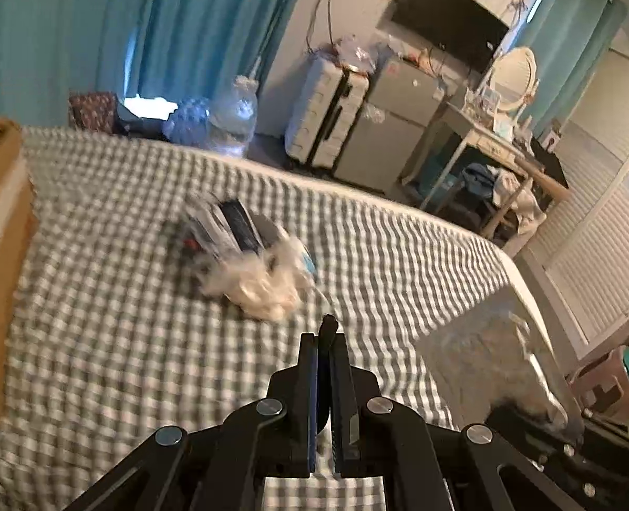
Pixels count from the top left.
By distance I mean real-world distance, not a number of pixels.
the point at [490, 99] distance from the point at [193, 140] - 6.0 feet
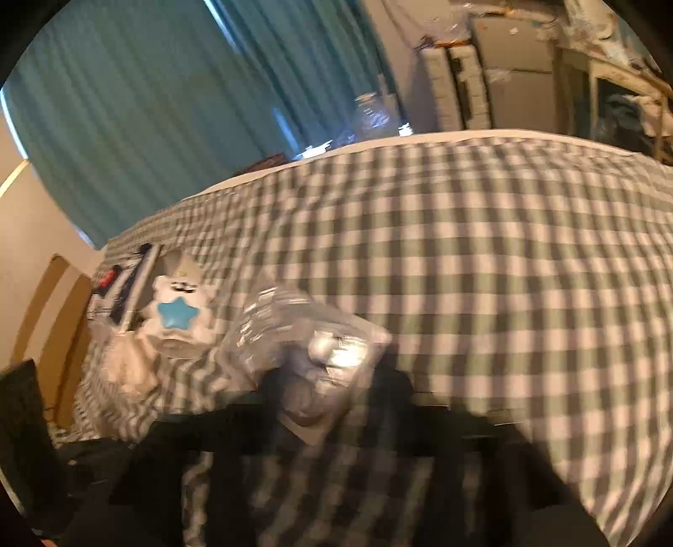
the point at [488, 95] distance from the point at [343, 400] - 4.7 feet
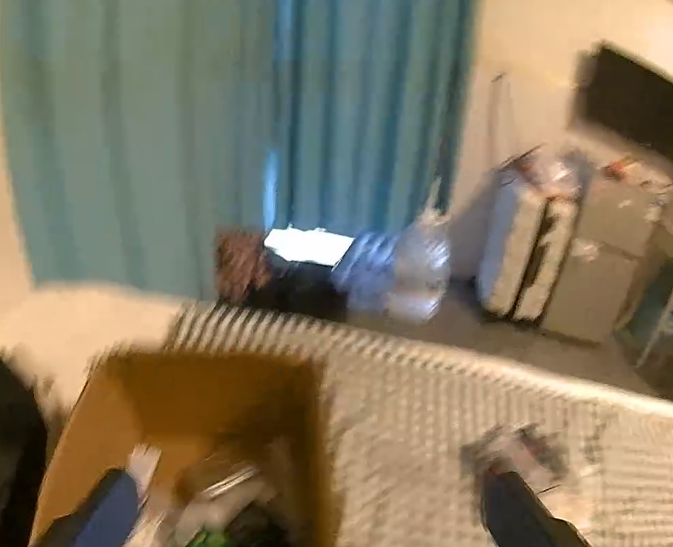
the point at [96, 202] distance from the point at [232, 143] - 3.0 feet
